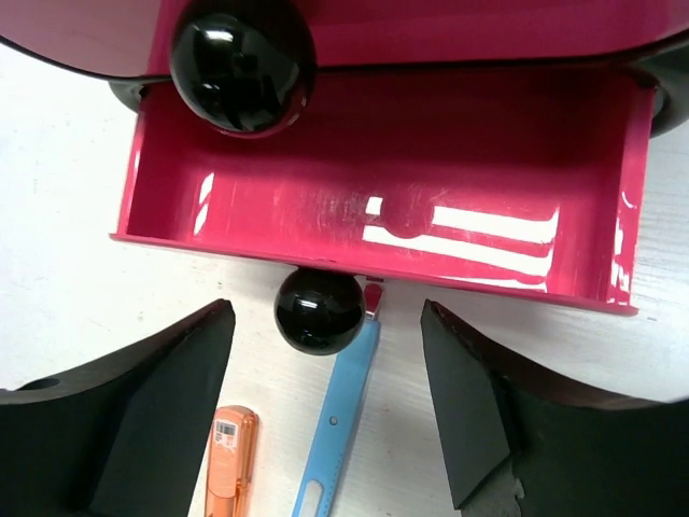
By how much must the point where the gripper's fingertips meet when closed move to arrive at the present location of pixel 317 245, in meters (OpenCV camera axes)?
(-0.006, -0.025, 0.039)

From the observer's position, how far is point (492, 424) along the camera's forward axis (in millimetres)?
81

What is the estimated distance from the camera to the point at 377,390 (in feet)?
0.744

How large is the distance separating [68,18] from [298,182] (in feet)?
0.333

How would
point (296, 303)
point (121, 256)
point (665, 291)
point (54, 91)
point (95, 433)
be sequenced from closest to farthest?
point (95, 433) < point (296, 303) < point (665, 291) < point (121, 256) < point (54, 91)

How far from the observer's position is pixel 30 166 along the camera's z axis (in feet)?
1.161

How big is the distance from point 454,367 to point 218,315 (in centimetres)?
7.3

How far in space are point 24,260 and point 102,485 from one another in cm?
35.7

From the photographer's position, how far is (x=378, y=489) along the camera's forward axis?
0.726 ft

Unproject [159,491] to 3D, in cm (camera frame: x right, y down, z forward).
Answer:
(-4.1, 5.0, 9.2)

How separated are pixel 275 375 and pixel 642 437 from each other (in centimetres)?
22.3

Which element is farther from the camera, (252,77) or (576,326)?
(576,326)

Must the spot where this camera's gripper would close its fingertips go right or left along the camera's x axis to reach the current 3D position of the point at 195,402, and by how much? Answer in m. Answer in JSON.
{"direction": "left", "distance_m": 0.034}

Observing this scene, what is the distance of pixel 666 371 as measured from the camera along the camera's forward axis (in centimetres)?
18.1

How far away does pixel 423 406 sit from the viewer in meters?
0.217

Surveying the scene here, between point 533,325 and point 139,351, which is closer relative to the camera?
point 139,351

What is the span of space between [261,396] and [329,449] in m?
0.055

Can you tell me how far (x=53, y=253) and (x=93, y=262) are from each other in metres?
0.047

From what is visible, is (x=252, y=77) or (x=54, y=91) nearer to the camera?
(x=252, y=77)

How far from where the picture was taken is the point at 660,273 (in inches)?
7.31

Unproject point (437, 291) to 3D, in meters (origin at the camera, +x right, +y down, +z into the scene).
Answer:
(0.048, 0.014, 0.220)

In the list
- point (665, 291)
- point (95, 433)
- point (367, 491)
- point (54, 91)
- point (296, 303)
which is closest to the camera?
point (95, 433)

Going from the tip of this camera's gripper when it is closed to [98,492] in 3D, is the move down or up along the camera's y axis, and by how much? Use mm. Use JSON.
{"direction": "down", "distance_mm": 22}

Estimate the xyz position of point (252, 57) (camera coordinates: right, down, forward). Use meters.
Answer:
(-0.020, -0.045, 0.091)

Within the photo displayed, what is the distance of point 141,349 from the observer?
0.317ft

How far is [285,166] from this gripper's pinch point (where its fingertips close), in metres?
0.081

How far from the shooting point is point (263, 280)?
260 mm
